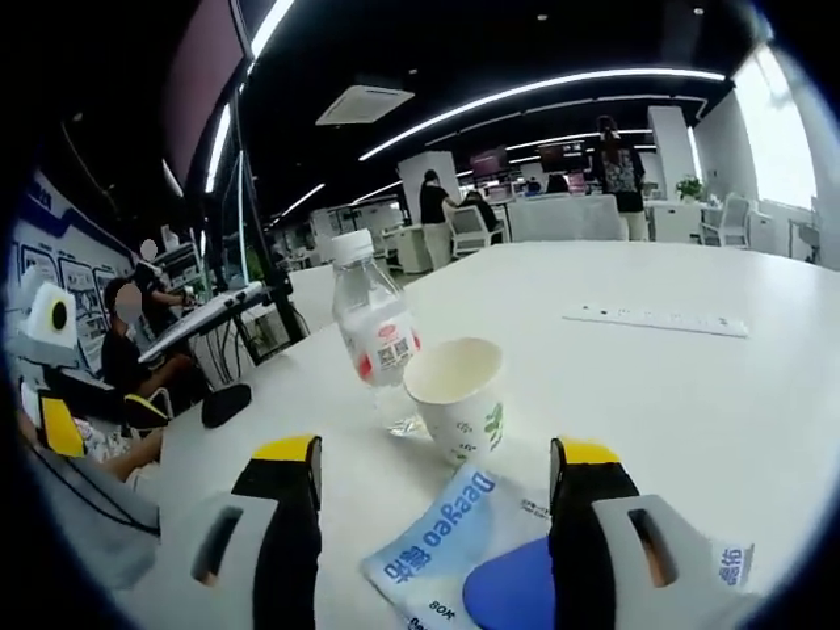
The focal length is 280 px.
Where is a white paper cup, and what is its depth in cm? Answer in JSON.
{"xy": [453, 379], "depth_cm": 17.1}
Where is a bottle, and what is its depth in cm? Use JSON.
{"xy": [372, 314], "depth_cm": 19.1}
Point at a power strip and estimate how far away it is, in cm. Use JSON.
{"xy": [670, 324], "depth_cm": 26.6}
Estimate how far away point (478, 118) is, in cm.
403.1
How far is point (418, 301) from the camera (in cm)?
59.2
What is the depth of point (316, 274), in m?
1.838
